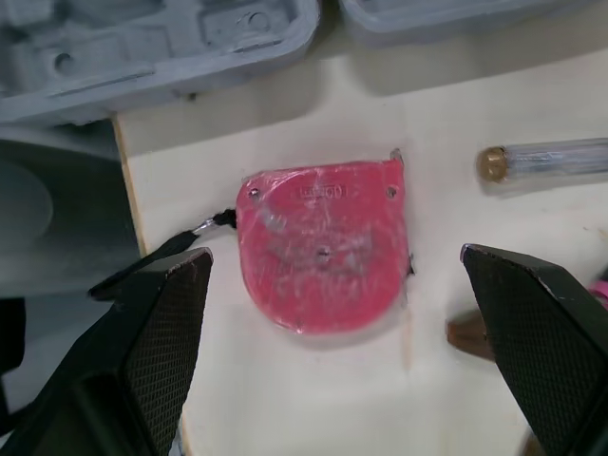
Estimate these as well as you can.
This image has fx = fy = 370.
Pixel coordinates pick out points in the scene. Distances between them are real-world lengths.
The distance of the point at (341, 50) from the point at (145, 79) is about 0.067 m.
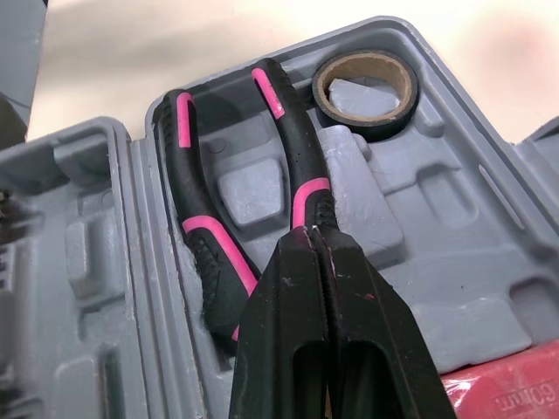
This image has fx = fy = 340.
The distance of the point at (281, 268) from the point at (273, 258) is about 0.009 m.
